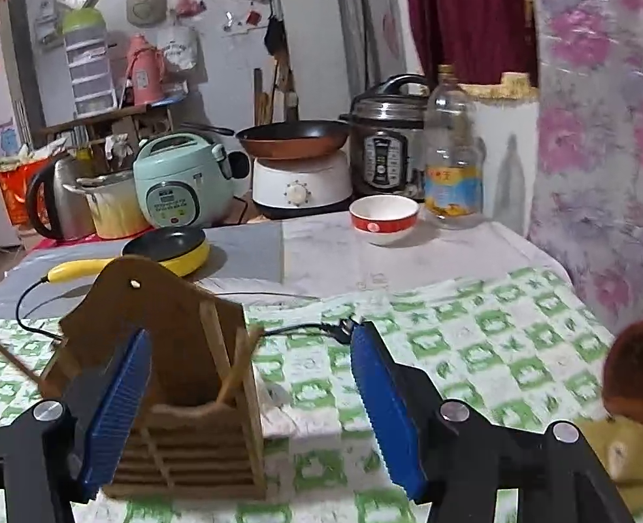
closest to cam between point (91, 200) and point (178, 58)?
Point (91, 200).

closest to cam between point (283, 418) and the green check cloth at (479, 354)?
Point (283, 418).

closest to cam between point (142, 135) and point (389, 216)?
Point (389, 216).

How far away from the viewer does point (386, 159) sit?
81.8 centimeters.

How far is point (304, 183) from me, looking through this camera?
80.8 centimeters.

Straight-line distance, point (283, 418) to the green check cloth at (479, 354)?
22.0 centimeters.

